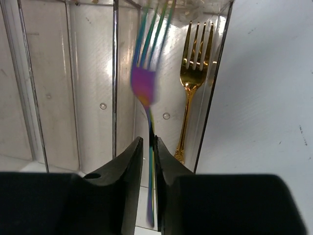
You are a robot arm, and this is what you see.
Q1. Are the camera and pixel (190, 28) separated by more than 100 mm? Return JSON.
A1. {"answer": true}

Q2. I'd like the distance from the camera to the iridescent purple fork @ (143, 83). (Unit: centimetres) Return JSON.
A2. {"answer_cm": 21.1}

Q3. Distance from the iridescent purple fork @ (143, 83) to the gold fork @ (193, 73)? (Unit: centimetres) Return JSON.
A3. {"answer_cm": 5.5}

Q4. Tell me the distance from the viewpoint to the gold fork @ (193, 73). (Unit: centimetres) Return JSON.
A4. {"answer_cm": 19.5}

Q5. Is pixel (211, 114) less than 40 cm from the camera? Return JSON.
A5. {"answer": true}

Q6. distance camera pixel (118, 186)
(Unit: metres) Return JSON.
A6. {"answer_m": 0.060}

